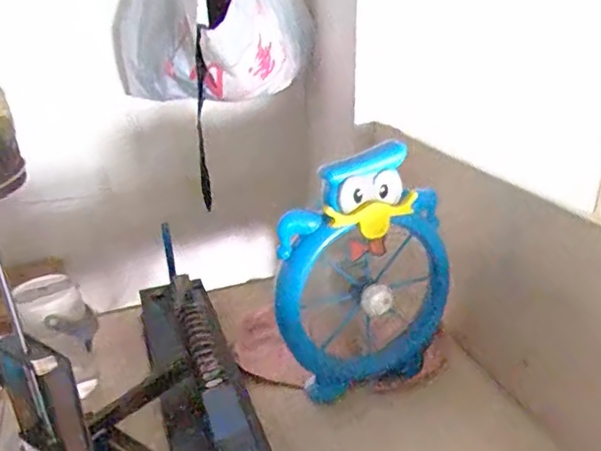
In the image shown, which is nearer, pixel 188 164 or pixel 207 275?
pixel 188 164

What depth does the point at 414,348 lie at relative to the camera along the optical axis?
75.5cm

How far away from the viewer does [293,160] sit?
1.39m

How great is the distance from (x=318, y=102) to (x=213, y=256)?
0.57 m

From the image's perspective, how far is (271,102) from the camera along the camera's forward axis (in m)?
1.15

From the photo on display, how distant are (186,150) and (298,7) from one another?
427mm

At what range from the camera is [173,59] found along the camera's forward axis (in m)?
0.95

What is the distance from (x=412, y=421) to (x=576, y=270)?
0.28 m

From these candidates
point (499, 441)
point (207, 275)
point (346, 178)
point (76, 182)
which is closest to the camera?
point (346, 178)

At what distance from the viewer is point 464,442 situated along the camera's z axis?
72.0 centimetres

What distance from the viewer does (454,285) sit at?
29.40 inches

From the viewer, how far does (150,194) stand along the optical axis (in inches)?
53.06

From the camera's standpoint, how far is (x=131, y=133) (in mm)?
1238

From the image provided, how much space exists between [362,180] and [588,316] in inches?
12.48

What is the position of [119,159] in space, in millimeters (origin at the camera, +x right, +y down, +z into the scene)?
(-415, -152, 1287)

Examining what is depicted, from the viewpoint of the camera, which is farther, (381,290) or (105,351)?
(105,351)

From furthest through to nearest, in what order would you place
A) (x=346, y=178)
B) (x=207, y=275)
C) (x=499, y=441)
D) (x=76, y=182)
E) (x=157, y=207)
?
(x=207, y=275) → (x=157, y=207) → (x=76, y=182) → (x=499, y=441) → (x=346, y=178)

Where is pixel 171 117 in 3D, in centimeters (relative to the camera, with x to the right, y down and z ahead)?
(-27.8, -23.3, 120.9)

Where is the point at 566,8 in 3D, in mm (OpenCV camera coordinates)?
(593, -484, 1251)

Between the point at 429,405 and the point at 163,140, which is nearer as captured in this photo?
the point at 429,405

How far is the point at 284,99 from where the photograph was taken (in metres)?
1.16

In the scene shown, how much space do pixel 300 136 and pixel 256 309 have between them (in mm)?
548

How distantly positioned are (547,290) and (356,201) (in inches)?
10.65
